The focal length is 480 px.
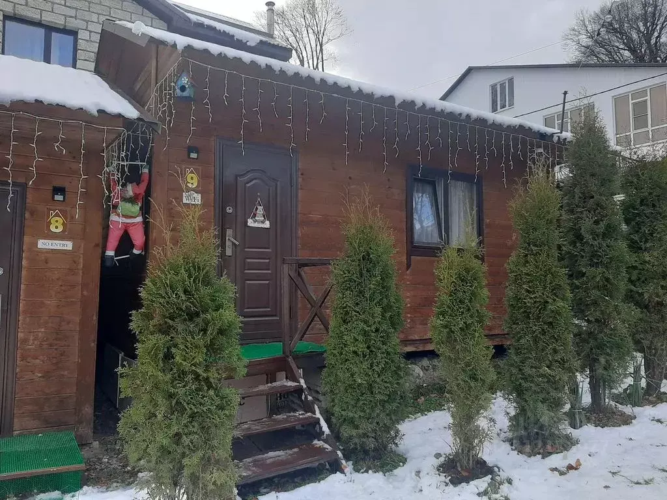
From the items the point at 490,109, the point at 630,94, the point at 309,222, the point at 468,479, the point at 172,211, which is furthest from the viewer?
the point at 490,109

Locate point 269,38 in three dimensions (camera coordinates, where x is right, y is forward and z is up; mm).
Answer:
(-1575, 11781, 5189)

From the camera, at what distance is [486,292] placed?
3689 millimetres

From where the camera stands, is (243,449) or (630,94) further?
(630,94)

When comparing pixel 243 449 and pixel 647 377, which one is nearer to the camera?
pixel 243 449

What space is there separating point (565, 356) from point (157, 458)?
3.10 m

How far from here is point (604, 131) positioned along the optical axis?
15.3ft

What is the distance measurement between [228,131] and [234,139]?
0.32ft

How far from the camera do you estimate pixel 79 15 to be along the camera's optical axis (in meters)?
8.70

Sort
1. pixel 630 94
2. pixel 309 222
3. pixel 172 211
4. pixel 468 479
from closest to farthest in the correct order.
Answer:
pixel 468 479
pixel 172 211
pixel 309 222
pixel 630 94

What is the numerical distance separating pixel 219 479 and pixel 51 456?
4.78ft

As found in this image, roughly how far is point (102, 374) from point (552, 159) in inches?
267

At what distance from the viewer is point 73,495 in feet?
9.82

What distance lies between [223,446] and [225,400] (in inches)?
9.6

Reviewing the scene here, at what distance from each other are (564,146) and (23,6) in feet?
29.3

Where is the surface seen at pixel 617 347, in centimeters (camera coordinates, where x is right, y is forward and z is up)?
(259, 437, -89)

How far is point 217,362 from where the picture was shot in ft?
8.75

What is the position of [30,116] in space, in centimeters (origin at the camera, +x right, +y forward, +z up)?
(-216, 341, 95)

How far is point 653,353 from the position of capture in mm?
4945

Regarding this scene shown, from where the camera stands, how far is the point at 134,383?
262cm

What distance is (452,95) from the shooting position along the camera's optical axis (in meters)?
24.6

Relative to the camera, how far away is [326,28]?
2273cm
